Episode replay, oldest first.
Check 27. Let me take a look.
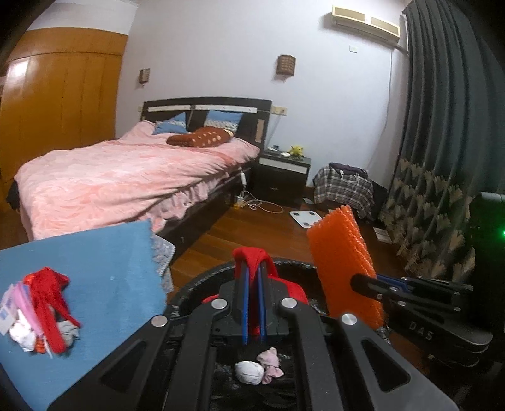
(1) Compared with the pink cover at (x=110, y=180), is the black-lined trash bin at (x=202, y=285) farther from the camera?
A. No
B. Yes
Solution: A. No
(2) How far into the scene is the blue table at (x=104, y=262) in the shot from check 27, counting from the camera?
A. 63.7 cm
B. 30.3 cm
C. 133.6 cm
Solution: B. 30.3 cm
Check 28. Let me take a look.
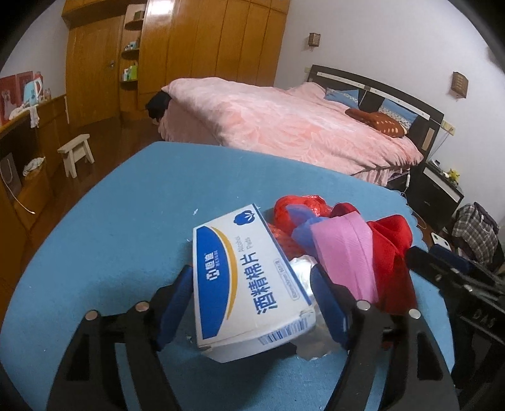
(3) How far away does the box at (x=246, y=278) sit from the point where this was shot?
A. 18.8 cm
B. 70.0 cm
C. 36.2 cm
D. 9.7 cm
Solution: D. 9.7 cm
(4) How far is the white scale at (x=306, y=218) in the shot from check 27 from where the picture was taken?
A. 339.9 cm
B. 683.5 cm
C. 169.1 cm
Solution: C. 169.1 cm
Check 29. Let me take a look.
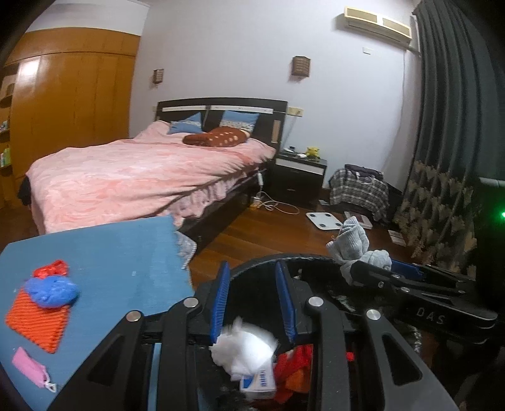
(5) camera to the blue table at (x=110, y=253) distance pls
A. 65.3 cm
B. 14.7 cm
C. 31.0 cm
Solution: C. 31.0 cm
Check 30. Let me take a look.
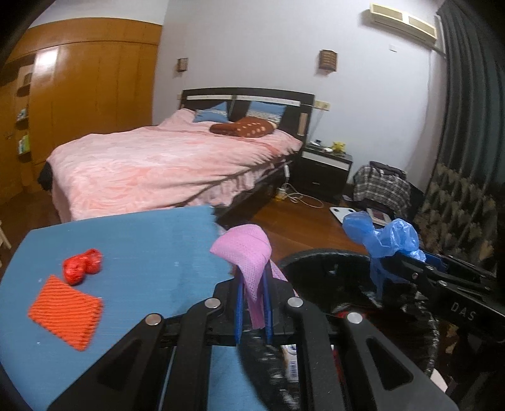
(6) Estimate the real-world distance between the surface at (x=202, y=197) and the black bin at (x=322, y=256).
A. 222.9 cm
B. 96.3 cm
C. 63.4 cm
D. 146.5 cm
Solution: C. 63.4 cm
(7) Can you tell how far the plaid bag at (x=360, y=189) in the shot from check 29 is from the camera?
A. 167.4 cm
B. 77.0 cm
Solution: A. 167.4 cm
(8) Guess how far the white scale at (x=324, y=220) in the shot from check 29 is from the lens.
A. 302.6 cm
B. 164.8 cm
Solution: B. 164.8 cm
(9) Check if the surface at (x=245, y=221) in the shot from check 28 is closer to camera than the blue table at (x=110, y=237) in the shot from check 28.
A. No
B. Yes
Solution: B. Yes
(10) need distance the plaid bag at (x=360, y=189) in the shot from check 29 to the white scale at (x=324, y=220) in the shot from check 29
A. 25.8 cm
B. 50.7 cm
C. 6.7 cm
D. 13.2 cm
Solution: B. 50.7 cm
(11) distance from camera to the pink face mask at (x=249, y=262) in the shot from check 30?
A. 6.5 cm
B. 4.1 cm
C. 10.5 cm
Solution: C. 10.5 cm
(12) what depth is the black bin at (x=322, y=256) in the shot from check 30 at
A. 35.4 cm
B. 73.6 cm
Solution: A. 35.4 cm
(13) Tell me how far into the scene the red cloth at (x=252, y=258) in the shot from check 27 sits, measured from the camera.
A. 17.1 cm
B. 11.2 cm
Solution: B. 11.2 cm
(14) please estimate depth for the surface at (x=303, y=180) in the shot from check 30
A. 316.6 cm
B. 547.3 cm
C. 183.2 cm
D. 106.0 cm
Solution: C. 183.2 cm
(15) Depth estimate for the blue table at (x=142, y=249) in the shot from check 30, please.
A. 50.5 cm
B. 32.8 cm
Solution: B. 32.8 cm
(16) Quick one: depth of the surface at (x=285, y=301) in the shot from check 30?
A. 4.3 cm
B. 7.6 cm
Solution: B. 7.6 cm
